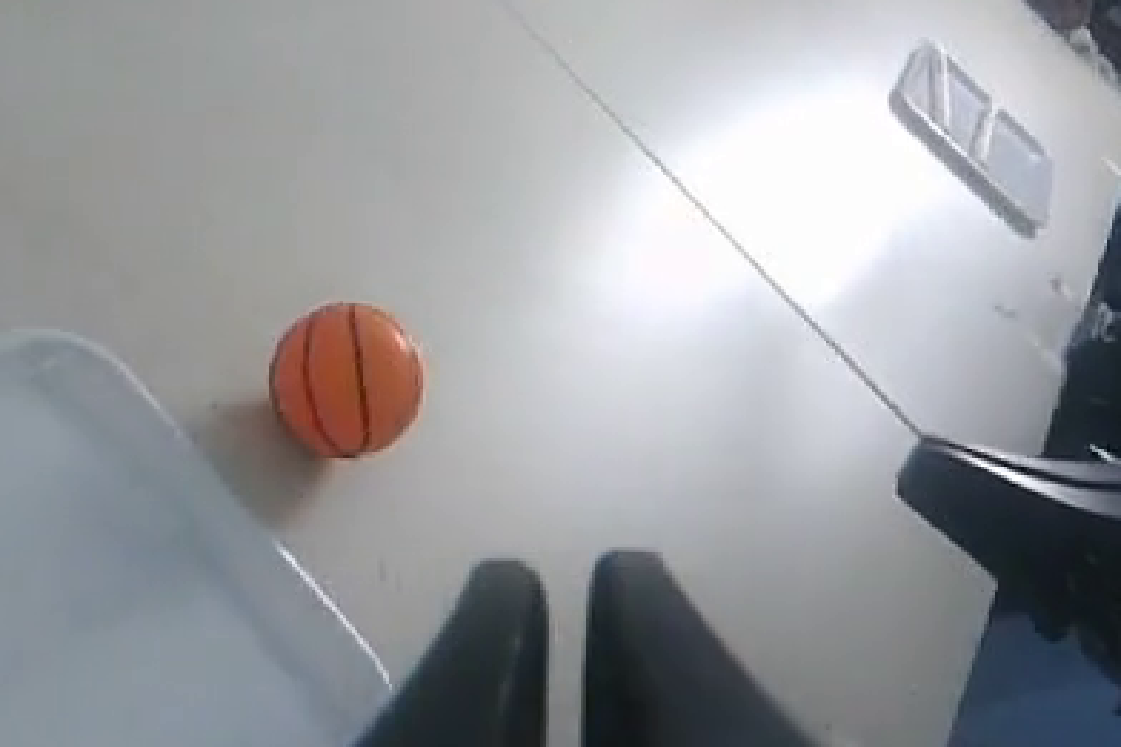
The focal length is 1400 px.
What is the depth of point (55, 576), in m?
0.444
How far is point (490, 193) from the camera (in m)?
0.749
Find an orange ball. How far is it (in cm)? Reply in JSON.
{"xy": [347, 376], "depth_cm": 51.6}
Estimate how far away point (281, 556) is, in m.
0.499
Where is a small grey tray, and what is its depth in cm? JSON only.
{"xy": [973, 133], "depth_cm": 135.2}
